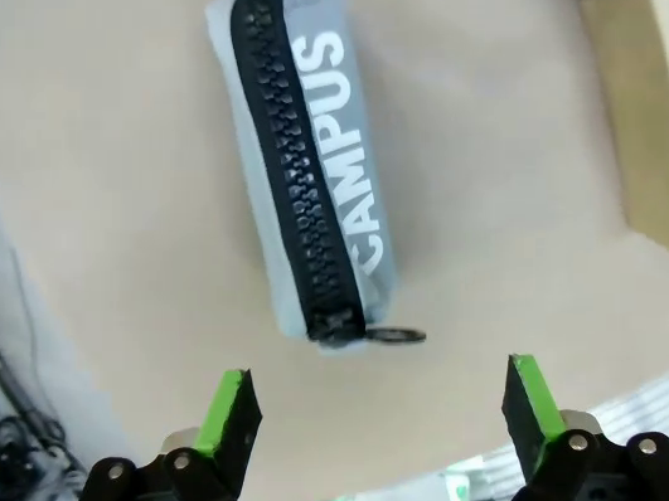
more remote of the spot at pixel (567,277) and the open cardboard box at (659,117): The spot at pixel (567,277)
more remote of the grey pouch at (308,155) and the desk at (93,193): The desk
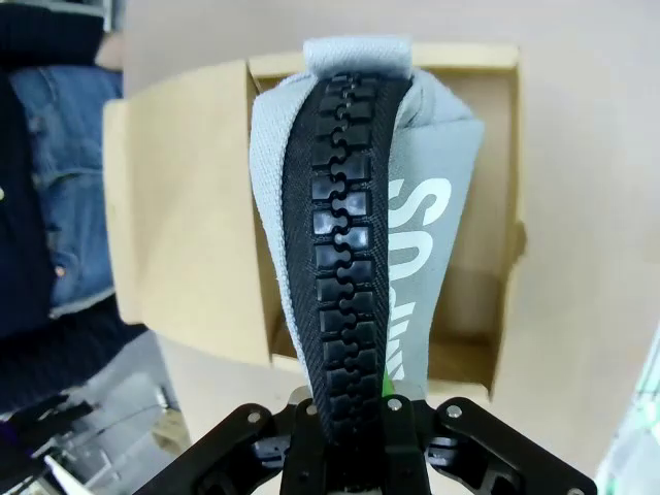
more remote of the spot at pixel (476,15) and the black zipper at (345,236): The spot at pixel (476,15)
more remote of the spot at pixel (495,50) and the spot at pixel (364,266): The spot at pixel (495,50)
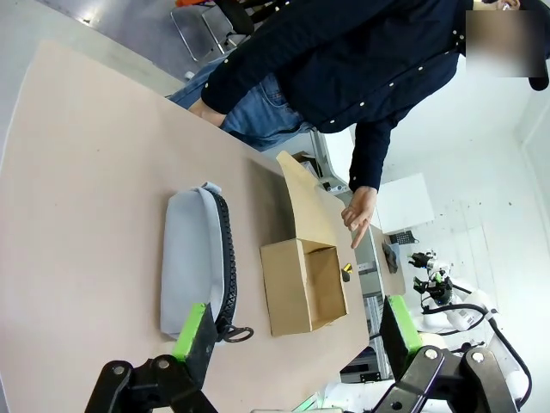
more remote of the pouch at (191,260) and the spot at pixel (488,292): The spot at pixel (488,292)
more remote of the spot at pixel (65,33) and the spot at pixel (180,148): The spot at pixel (65,33)
